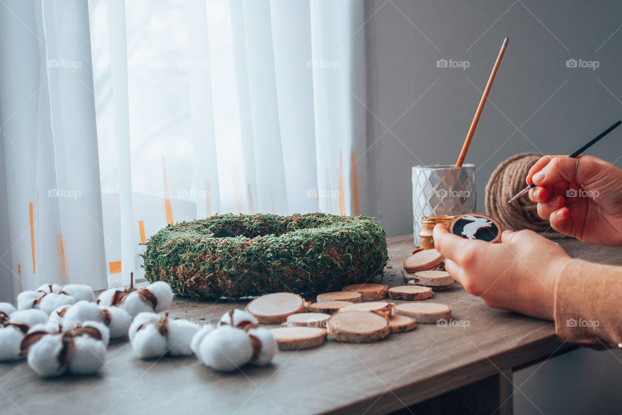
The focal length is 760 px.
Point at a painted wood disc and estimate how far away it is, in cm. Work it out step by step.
Location: (476, 227)
Edges: (449, 224), (503, 231)
Size in pixels = √((503 - 449)² + (231 - 224)²) = 54 px
Real size ≈ 5.0 cm
Distance from the camera = focal length · real size / size in pixels = 760 · 5.0 / 54 = 70.4 cm
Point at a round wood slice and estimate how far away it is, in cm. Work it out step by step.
Location: (357, 327)
Edges: (326, 326), (388, 327)
Size in pixels = √((388 - 326)² + (327 - 326)²) = 62 px
Real size ≈ 4.8 cm
Distance from the camera = focal length · real size / size in pixels = 760 · 4.8 / 62 = 58.8 cm
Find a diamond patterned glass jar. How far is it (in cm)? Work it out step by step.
Location: (442, 192)
Edges: (413, 211), (474, 170)
Size in pixels = √((474 - 413)² + (211 - 170)²) = 73 px
Real size ≈ 8.4 cm
Distance from the camera = focal length · real size / size in pixels = 760 · 8.4 / 73 = 87.5 cm
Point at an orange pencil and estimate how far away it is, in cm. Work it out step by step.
Location: (481, 105)
Edges: (458, 166), (506, 37)
Size in pixels = √((506 - 458)² + (166 - 37)²) = 138 px
Real size ≈ 15.2 cm
Distance from the camera = focal length · real size / size in pixels = 760 · 15.2 / 138 = 83.7 cm
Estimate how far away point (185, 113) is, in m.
1.002
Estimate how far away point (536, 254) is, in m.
0.625
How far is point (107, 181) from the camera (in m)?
0.952
